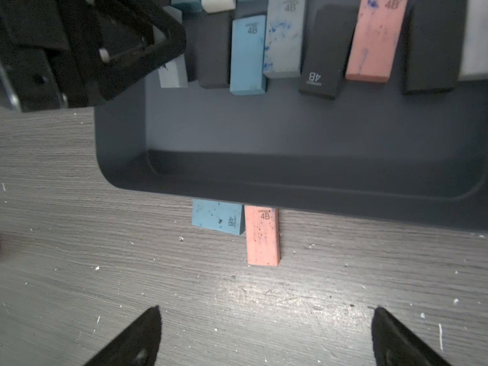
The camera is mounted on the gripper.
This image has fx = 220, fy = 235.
After turning the image 90 degrees clockwise, is the blue eraser at [247, 79] below or above the dark eraser at [335, 18]? Above.
The arm sets a ruler down so it separates the dark eraser at [335, 18] from the blue eraser at [247, 79]. Which side of the ruler is the blue eraser at [247, 79] on in the image, right or left? Left.
